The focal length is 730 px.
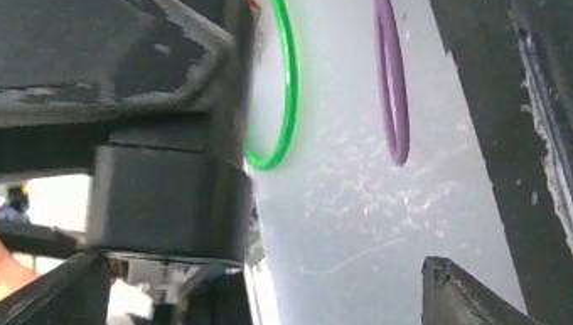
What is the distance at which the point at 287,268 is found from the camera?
0.715 m

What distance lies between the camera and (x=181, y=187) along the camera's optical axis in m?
0.111

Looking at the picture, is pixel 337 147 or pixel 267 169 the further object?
pixel 267 169

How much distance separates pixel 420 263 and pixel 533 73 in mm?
165

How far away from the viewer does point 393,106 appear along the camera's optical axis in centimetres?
51.0

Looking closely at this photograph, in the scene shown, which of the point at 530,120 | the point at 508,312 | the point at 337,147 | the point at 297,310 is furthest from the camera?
the point at 297,310

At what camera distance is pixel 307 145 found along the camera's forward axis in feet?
2.161

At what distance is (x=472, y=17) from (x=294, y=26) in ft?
0.872

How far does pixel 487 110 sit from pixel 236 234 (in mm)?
328

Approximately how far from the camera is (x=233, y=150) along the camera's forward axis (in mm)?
118

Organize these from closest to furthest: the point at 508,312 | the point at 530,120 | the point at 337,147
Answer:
the point at 508,312, the point at 530,120, the point at 337,147

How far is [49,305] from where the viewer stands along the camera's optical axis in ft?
0.371

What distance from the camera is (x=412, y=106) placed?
19.48 inches

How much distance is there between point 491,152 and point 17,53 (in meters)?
0.347

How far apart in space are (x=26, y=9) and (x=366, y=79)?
45.2 cm

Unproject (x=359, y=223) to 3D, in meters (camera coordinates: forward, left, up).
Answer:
(0.573, -0.057, -0.048)

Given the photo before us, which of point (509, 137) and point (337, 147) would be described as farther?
point (337, 147)

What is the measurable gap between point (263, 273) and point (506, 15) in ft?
1.481

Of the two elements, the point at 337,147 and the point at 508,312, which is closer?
the point at 508,312

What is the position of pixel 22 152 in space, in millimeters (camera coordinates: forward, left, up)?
(164, 59, 2)

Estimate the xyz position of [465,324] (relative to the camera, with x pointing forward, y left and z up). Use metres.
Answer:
(0.107, -0.026, -0.024)

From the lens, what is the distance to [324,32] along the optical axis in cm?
61.2

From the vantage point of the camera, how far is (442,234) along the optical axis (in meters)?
0.468
